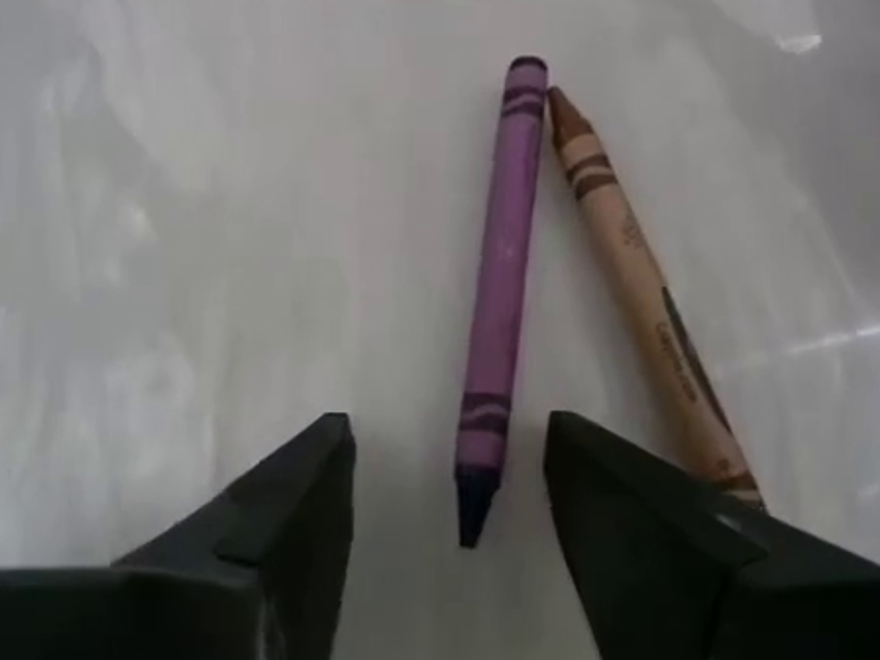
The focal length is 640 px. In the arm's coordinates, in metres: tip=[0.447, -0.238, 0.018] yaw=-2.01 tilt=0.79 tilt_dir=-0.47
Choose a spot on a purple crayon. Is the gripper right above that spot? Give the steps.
Purple crayon: at (494, 287)
Where the gripper would land: (449, 442)
Error right in the image ≈ 0.008 m
Error up in the image ≈ 0.027 m
Image right, in the arm's axes = (cos(yaw), sin(yaw)) = (cos(-2.01), sin(-2.01)) = (-0.425, -0.905)
Image up, in the arm's axes = (-sin(yaw), cos(yaw)) = (0.905, -0.425)
Move = error right · image right + error up · image up = 0.008 · (-0.425, -0.905) + 0.027 · (0.905, -0.425) = (0.021, -0.019) m
Target = tip + move = (0.447, -0.238) + (0.021, -0.019) = (0.468, -0.257) m
Length of the move = √(0.021² + (-0.019)²) = 0.028 m
Lined up (within 0.02 m)? 0.028 ≥ 0.02, so no
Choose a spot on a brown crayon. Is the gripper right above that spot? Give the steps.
Brown crayon: at (651, 317)
Where the gripper would land: (449, 442)
Error right in the image ≈ 0.037 m
Error up in the image ≈ 0.022 m
Image right, in the arm's axes = (cos(yaw), sin(yaw)) = (cos(-2.01), sin(-2.01)) = (-0.425, -0.905)
Image up, in the arm's axes = (-sin(yaw), cos(yaw)) = (0.905, -0.425)
Move = error right · image right + error up · image up = 0.037 · (-0.425, -0.905) + 0.022 · (0.905, -0.425) = (0.004, -0.043) m
Target = tip + move = (0.447, -0.238) + (0.004, -0.043) = (0.451, -0.281) m
Length of the move = √(0.004² + (-0.043)²) = 0.043 m
Lined up (within 0.02 m)? 0.043 ≥ 0.02, so no
